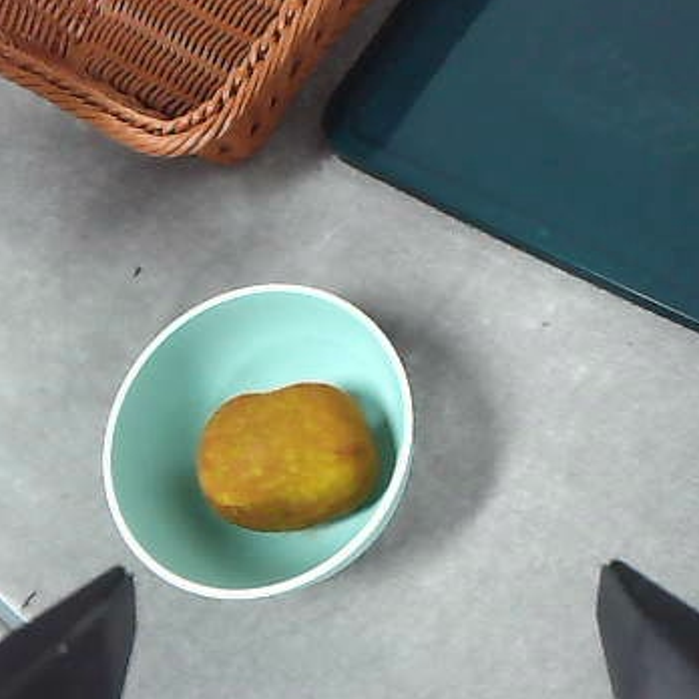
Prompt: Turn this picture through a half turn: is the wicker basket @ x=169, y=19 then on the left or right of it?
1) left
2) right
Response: 2) right

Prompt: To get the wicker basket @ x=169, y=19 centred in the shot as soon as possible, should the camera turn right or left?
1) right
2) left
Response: 2) left

